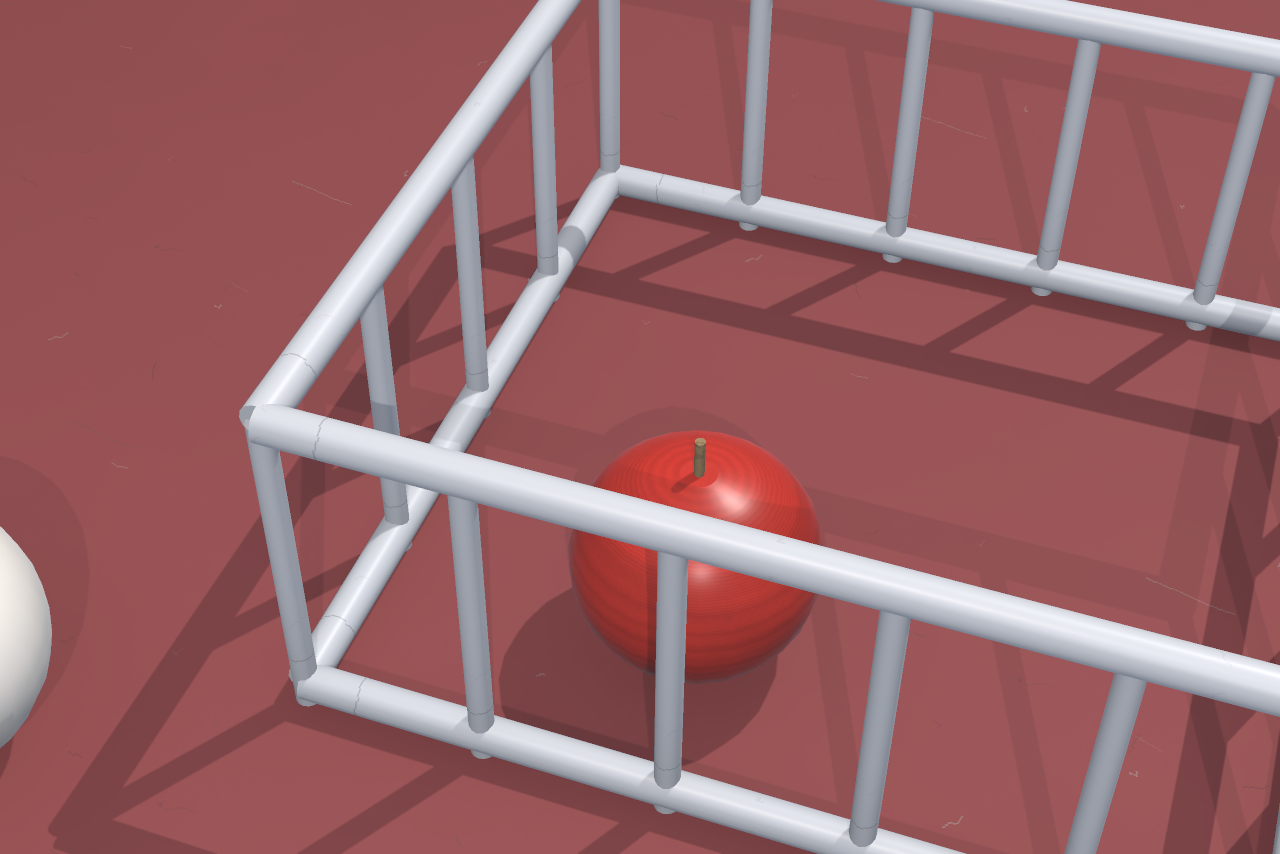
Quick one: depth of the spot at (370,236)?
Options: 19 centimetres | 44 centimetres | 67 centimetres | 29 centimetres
44 centimetres

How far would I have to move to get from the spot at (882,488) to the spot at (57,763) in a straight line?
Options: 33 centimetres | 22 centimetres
22 centimetres

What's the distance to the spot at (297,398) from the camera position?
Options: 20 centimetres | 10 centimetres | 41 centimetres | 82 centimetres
41 centimetres

